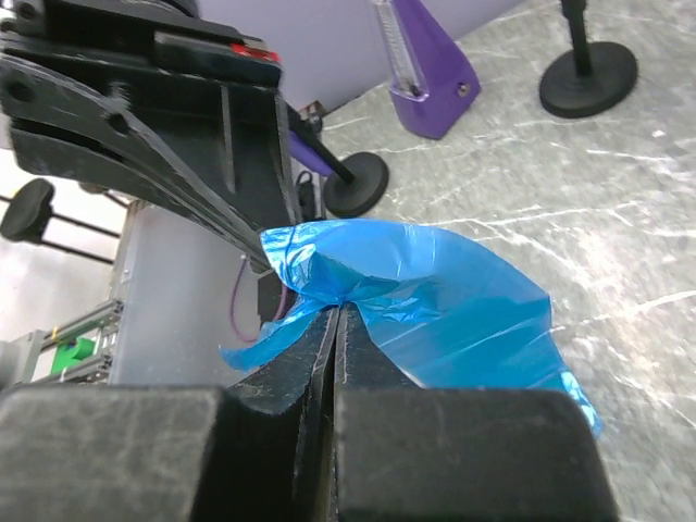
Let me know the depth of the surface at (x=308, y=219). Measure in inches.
Somewhere near 27 in.

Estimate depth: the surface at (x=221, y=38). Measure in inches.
It's about 7 in away.

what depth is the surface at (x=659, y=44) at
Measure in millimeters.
Looks like 504 mm.

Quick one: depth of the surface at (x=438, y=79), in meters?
Roughly 0.57 m.

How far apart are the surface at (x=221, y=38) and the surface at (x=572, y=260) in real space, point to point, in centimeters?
The distance is about 41 cm.

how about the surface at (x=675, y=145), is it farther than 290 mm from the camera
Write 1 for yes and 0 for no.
1

